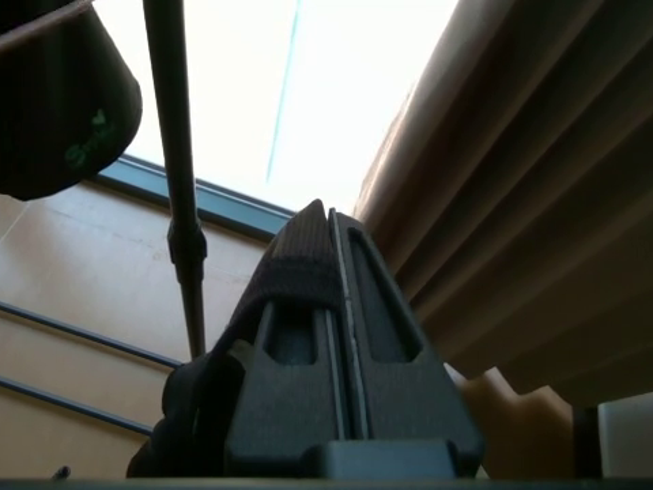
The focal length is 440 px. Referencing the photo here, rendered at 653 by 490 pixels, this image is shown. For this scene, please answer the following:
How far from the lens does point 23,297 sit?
1.06 m

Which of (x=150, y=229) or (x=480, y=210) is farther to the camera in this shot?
(x=150, y=229)

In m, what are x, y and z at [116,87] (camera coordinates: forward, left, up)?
(0.749, 0.372, 0.278)

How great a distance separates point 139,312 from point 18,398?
1.069 feet

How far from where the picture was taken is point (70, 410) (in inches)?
38.10

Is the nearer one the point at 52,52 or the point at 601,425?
the point at 52,52

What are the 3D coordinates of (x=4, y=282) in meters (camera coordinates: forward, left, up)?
(1.061, 0.826, -0.096)

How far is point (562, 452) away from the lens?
4.035 feet

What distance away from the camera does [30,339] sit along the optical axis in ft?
3.33

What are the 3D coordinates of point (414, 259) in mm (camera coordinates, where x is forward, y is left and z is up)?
(1003, -193, -32)

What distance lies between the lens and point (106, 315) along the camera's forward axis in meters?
1.09

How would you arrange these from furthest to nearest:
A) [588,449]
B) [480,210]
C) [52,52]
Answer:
[588,449] > [480,210] > [52,52]

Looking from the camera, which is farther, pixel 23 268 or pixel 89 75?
pixel 23 268

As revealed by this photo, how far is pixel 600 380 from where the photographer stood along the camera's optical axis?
1.13m

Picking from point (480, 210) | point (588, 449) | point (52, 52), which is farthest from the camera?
point (588, 449)

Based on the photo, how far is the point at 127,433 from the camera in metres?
0.97

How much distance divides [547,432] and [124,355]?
1.15 meters

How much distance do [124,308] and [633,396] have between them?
4.080 ft

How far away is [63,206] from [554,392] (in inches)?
59.66

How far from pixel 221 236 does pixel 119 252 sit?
28.7 cm

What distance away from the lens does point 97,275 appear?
1.13 m

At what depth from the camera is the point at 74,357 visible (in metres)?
1.02

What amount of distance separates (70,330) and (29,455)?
28.4 centimetres
